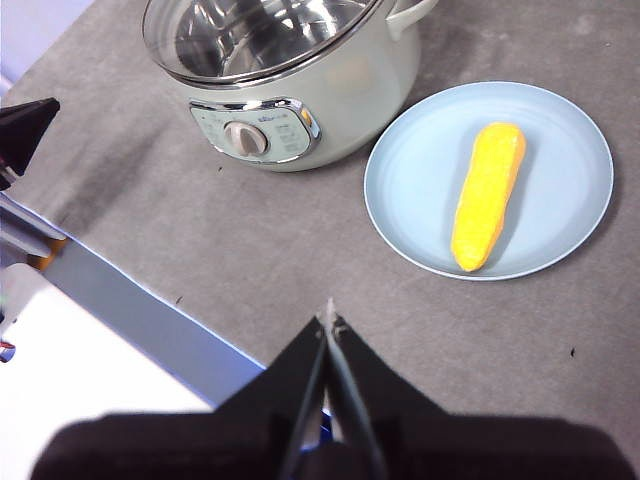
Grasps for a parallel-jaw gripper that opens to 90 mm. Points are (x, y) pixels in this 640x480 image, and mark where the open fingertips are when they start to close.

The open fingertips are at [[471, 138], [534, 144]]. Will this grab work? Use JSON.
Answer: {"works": false, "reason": "slips"}

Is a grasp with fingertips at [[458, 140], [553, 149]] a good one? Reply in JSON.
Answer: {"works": false, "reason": "off_balance"}

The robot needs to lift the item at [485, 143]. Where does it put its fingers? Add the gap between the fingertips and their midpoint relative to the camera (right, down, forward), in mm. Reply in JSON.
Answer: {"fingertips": [[451, 200], [521, 212]], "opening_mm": 57, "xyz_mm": [133, -27, 383]}

